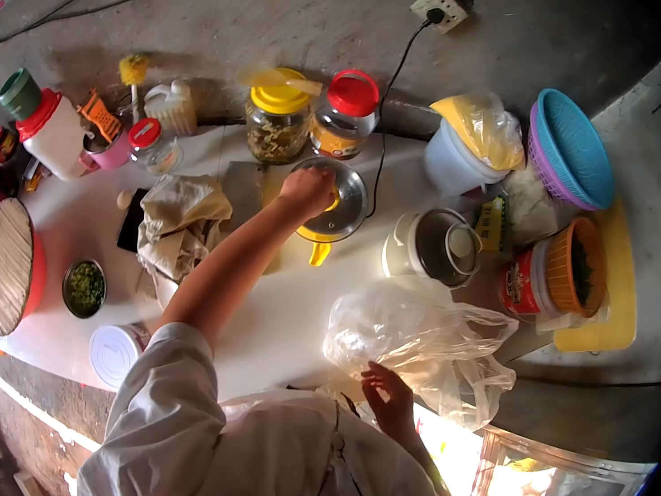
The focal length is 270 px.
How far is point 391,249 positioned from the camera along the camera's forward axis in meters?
0.60

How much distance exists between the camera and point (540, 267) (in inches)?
22.07

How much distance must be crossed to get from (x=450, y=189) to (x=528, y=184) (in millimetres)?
247

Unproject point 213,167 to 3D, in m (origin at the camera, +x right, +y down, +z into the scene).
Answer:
(-0.299, -0.208, 0.639)

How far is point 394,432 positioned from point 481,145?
0.60 meters

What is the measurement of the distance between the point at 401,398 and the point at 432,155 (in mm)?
622

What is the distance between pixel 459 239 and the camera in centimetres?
52.6

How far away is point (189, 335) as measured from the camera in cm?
23.8

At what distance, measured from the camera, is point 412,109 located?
69.4cm

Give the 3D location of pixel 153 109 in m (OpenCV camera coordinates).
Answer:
(-0.421, -0.339, 0.497)

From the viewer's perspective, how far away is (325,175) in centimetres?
39.8

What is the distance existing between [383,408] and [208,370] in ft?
0.86

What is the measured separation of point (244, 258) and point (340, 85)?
0.43 metres

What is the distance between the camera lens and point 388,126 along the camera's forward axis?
71.1cm

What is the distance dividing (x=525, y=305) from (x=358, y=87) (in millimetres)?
715

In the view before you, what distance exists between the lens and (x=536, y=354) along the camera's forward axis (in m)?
0.79

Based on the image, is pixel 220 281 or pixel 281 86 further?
pixel 281 86

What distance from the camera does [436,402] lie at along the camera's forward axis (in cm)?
46.0

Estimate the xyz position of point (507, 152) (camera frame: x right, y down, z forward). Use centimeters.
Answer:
(45.2, -23.1, 55.3)
